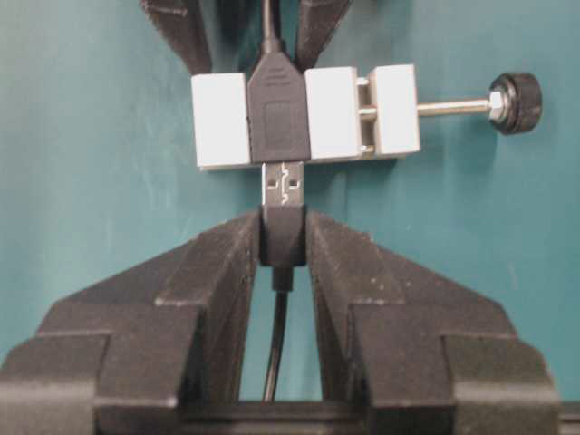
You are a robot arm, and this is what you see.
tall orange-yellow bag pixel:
not found
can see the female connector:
yep
